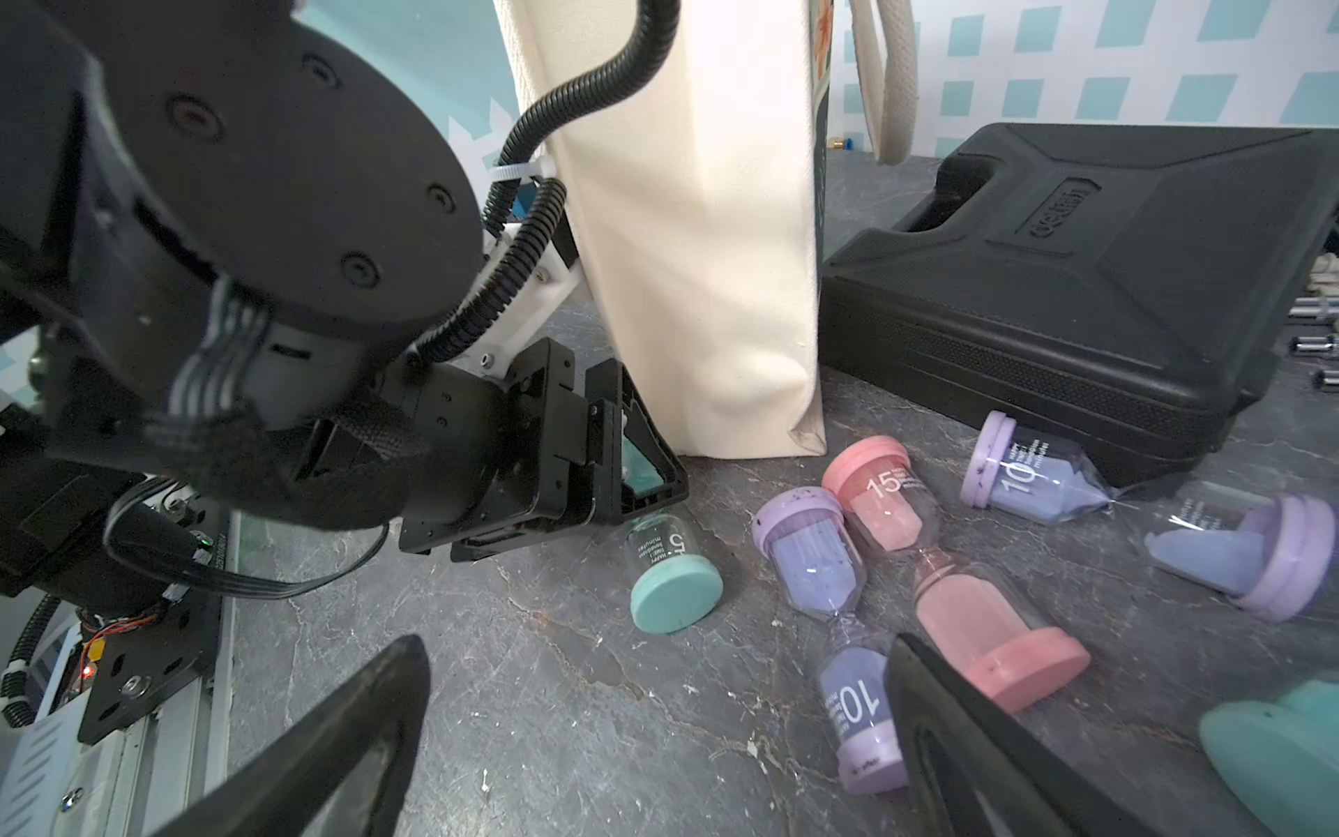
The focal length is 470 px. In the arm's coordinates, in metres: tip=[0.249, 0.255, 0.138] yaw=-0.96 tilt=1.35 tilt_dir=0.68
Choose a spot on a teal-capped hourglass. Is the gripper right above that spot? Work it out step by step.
Teal-capped hourglass: pixel (674, 579)
Where the gripper would land: (750, 824)
Offset right in the picture ≈ -0.018 m
Offset up in the picture ≈ 0.071 m
Picture right, in the arm's axes = (cos(yaw), sin(yaw)) = (cos(-0.96), sin(-0.96)) = (0.574, -0.819)
Picture up, in the arm's axes = (-sin(yaw), cos(yaw)) = (0.819, 0.574)
Move = offset right × picture right + offset up × picture up = -0.018 × (0.574, -0.819) + 0.071 × (0.819, 0.574) = (0.048, 0.055) m
New position = tip + move = (0.249, 0.255) + (0.048, 0.055) = (0.297, 0.310) m
Distance to move = √(0.048² + 0.055²) = 0.073 m
Lined up (within 0.02 m)? 0.073 ≥ 0.02, so no
